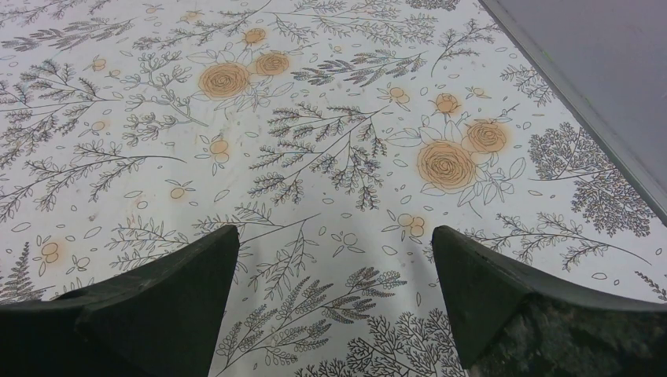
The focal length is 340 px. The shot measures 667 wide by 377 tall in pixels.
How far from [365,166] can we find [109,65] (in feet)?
0.747

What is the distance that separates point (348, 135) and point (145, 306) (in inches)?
7.26

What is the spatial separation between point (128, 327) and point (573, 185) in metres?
0.254

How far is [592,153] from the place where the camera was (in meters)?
0.236

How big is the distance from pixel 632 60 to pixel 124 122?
14.80 inches

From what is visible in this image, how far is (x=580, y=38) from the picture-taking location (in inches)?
10.79

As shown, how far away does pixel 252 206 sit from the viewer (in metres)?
0.216

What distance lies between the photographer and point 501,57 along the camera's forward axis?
0.281 m

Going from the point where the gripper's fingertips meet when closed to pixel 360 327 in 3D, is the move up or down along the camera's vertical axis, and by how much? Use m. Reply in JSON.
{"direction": "down", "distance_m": 0.054}

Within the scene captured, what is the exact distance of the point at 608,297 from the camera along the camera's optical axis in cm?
7.7

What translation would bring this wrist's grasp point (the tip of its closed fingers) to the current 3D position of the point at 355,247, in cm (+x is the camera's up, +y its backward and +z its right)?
(-1.4, -5.4, 1.2)

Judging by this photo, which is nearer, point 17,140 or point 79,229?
point 79,229

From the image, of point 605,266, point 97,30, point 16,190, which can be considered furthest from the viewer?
point 97,30

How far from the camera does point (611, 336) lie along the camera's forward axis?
0.053m

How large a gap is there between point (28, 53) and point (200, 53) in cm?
14.4

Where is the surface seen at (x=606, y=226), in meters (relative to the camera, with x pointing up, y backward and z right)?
(-0.021, -0.210, 0.168)

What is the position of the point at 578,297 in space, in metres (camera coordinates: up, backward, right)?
(-0.023, -0.072, 0.052)

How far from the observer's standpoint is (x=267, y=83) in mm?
266

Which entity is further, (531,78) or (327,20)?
(327,20)

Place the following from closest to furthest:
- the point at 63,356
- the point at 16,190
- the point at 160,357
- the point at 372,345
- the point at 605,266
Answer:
the point at 63,356, the point at 160,357, the point at 372,345, the point at 605,266, the point at 16,190

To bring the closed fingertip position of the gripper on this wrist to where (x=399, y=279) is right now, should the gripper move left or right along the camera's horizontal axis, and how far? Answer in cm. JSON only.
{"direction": "right", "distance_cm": 3.6}

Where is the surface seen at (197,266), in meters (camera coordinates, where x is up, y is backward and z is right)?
(-0.023, -0.106, -0.044)

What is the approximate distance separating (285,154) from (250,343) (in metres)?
0.121

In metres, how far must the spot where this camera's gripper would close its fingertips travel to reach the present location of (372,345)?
0.071

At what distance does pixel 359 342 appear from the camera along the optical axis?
17.8 centimetres

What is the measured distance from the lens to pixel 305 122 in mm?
248

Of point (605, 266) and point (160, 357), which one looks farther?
point (605, 266)
